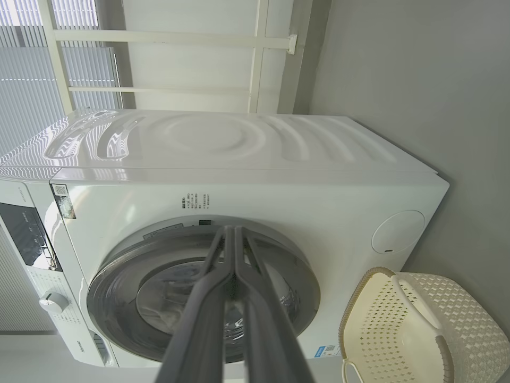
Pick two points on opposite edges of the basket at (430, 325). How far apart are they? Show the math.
True span: about 26.9 cm
Endpoints: (340, 325), (497, 325)
Span in pixels = 497 - 340 = 157 px
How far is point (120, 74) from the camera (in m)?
1.029
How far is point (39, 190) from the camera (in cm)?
38.5
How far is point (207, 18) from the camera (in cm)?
98.1
